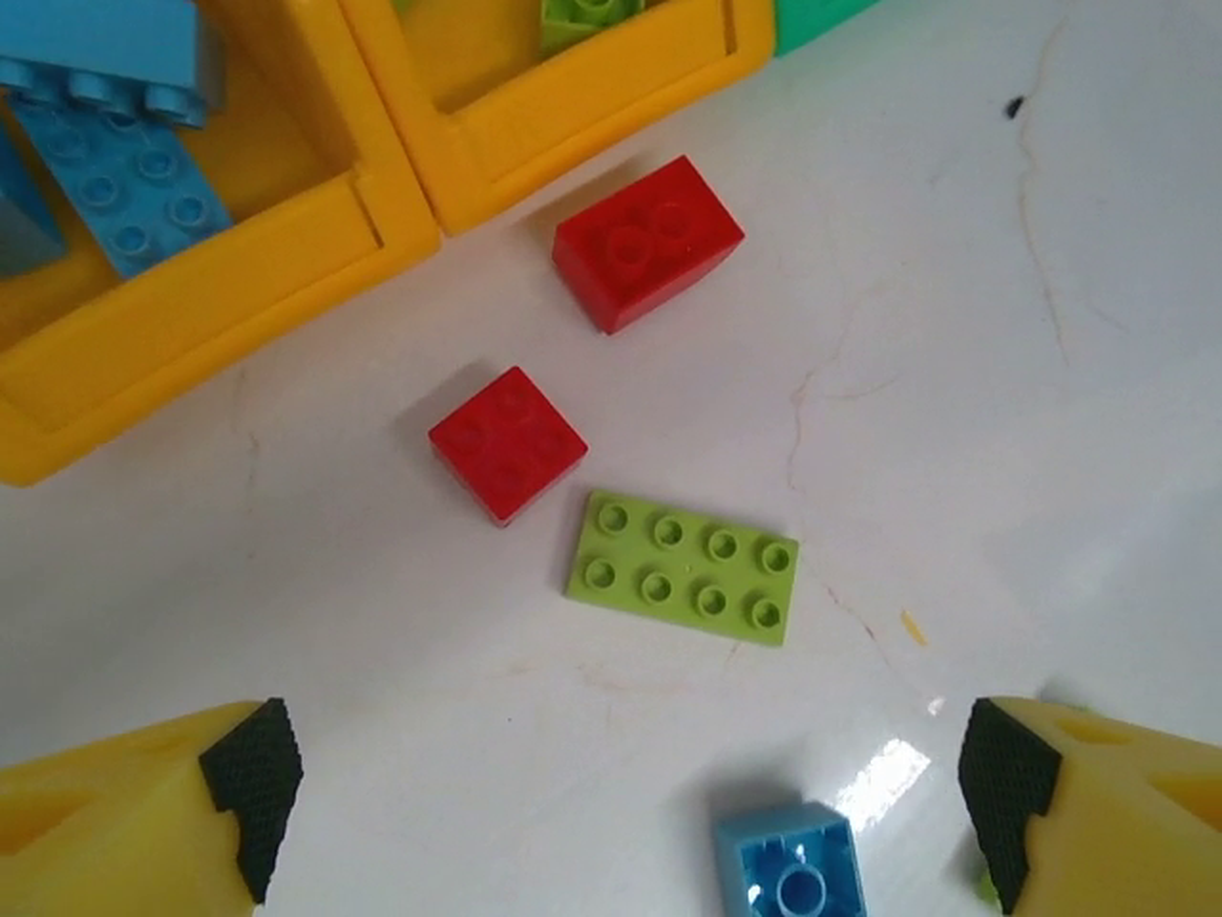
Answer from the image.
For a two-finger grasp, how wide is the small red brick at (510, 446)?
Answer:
It measures about 0.032 metres.
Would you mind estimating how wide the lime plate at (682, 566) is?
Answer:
Something like 0.032 metres.
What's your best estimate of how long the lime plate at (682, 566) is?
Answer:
It measures roughly 0.064 metres.
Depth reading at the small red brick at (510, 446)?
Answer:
Depth: 0.204 metres.
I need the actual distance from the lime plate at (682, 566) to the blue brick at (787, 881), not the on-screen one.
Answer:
About 0.085 metres apart.
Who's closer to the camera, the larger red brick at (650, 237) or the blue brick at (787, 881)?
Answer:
Going with the blue brick.
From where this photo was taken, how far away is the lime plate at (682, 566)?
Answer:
About 0.213 metres.
